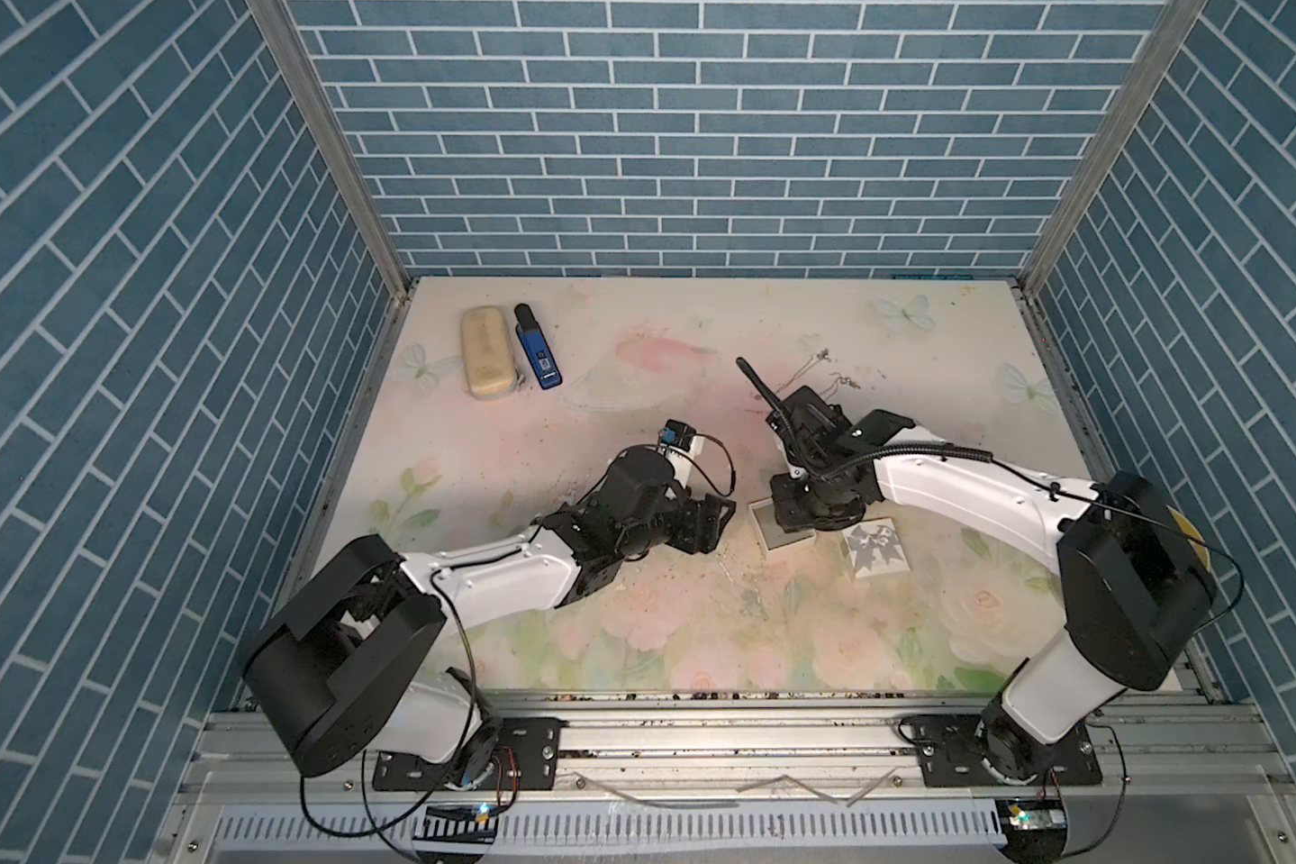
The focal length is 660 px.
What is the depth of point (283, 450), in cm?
91.6
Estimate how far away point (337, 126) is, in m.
1.01
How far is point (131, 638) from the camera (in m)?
0.67
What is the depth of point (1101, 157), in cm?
104.8
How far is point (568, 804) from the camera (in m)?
0.73
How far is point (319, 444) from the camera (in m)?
1.02
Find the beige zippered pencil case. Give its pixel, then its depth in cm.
(488, 358), 107.6 cm
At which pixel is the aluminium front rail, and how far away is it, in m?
(654, 780), 0.744 m
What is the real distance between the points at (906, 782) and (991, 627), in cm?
22.3
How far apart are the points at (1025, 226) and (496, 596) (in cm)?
107.7
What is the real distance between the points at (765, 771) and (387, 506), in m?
0.61
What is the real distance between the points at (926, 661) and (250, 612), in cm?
86.0
